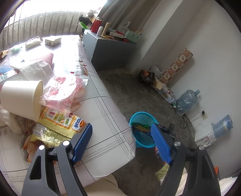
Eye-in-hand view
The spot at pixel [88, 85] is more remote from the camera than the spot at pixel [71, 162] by 16.4 cm.
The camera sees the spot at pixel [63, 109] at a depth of 14.0 cm.
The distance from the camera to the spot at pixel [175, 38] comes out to 99.4 cm.
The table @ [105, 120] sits 18.6 cm from the camera.
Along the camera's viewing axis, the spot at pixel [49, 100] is 12.9 cm out.
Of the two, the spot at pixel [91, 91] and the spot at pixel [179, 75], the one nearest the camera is the spot at pixel [91, 91].
